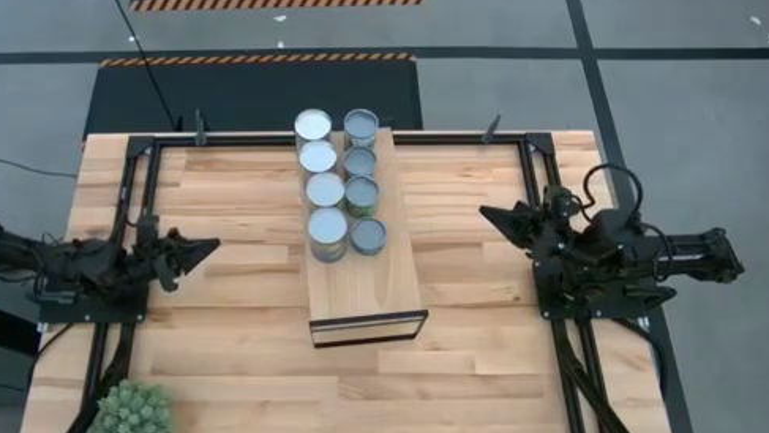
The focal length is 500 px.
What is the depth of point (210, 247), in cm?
88.0
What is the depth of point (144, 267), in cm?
84.7
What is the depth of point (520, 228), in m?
0.812
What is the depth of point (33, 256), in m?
0.867
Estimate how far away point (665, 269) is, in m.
0.913
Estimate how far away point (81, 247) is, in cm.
78.5
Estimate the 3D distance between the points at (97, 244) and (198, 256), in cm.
16.3
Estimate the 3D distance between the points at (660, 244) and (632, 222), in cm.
13.6
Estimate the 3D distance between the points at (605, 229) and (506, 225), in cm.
14.6
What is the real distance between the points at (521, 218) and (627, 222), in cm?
15.1
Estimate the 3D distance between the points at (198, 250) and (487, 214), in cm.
49.5
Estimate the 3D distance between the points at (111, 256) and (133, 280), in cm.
7.3
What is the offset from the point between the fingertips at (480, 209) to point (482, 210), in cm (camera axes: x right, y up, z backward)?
0.1, -0.3, 0.5
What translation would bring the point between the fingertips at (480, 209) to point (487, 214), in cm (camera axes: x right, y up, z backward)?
0.9, -0.8, 0.7
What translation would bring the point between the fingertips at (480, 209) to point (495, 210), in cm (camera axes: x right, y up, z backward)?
2.0, -0.3, 1.2
